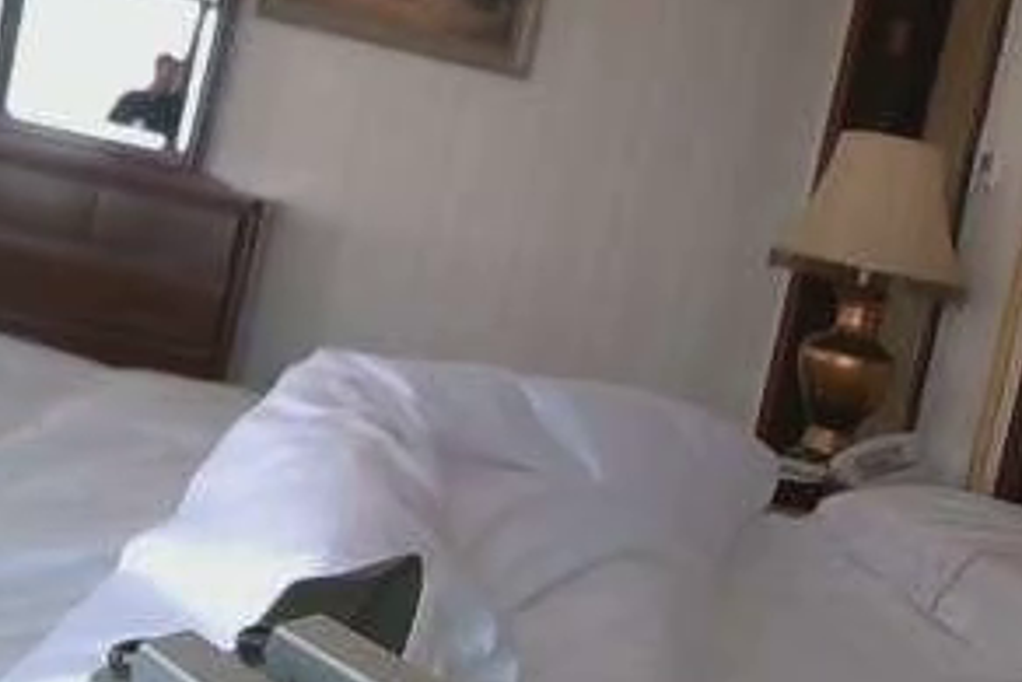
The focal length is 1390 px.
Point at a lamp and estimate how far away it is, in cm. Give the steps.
Location: (873, 232)
Endpoints: (848, 131), (886, 394)
Apparent span = √((886 − 848)² + (394 − 131)²) = 266 px
Physical span ≈ 56.9 cm
Distance = focal length × physical span ÷ apparent span = 1390 × 56.9 ÷ 266 = 297.3 cm
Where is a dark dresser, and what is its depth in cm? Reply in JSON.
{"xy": [103, 257], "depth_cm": 341.4}
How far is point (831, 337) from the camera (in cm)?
295.5
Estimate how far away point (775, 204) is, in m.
4.219
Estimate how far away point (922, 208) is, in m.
2.888
